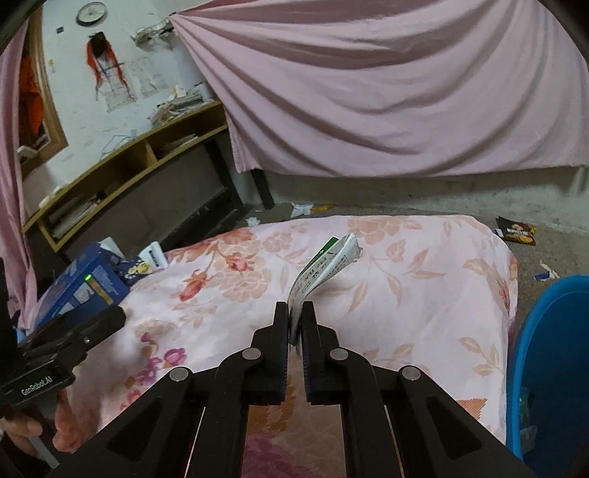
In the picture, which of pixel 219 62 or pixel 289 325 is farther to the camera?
pixel 219 62

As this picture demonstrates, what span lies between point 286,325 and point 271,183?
1322 mm

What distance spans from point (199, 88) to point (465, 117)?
1241mm

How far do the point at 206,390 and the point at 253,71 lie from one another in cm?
110.8

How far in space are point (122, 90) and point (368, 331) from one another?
1.457m

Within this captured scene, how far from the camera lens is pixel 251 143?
1068 millimetres

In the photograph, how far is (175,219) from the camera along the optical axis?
124.4 centimetres

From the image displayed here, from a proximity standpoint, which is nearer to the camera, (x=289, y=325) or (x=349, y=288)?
(x=289, y=325)

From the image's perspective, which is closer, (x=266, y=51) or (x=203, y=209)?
(x=266, y=51)

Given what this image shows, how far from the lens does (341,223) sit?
9.93 inches

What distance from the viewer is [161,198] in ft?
3.785

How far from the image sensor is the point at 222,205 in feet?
4.871

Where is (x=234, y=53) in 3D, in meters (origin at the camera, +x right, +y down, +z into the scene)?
(-0.266, -0.857, 0.793)

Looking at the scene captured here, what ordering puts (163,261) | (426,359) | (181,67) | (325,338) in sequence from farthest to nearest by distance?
(181,67)
(163,261)
(426,359)
(325,338)

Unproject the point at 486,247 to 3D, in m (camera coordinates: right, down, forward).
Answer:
(0.193, 0.006, 0.175)

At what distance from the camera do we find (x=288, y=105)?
34.35 inches

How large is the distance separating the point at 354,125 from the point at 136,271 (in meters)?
0.866

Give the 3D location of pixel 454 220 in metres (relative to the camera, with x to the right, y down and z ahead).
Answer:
(0.166, -0.021, 0.200)

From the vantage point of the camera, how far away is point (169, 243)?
1184 millimetres

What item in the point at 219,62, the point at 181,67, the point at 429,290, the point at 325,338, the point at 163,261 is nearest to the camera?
the point at 325,338

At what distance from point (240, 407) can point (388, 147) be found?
3.080 feet

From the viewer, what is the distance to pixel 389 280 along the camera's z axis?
18.0 centimetres

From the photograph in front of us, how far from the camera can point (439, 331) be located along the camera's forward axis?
124 millimetres
